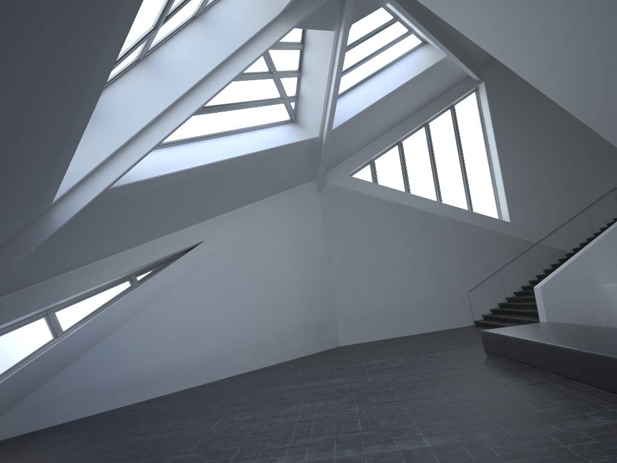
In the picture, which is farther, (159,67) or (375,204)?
(375,204)

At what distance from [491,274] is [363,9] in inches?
435

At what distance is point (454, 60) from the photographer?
63.8 ft

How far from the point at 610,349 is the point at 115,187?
915 cm

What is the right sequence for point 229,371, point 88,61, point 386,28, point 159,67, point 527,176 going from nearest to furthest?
point 88,61 < point 159,67 < point 229,371 < point 386,28 < point 527,176

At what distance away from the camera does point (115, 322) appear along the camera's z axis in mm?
11539

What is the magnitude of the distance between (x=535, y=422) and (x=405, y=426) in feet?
4.80

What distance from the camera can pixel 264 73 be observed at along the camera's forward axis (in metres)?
14.9

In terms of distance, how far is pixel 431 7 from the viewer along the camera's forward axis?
44.8 feet

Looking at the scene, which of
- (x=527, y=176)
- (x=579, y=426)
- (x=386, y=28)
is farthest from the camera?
(x=527, y=176)

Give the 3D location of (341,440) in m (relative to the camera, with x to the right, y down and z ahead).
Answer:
(0.38, 2.43, 6.23)

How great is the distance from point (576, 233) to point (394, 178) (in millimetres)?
7840

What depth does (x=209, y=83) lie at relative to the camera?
11.3 m

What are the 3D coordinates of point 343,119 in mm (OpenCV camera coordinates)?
(1200, -3825, 18188)

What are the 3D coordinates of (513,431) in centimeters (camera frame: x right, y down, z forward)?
(217, 211, 565)

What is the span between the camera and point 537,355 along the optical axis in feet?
27.4

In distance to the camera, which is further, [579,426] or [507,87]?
[507,87]

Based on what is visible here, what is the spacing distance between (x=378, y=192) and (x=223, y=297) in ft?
26.5

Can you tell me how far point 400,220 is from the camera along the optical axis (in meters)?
20.0

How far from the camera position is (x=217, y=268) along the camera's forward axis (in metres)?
14.4

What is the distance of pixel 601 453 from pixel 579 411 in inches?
61.1

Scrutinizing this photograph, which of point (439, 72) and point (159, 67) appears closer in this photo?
point (159, 67)

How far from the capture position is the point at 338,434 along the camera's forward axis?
649 cm
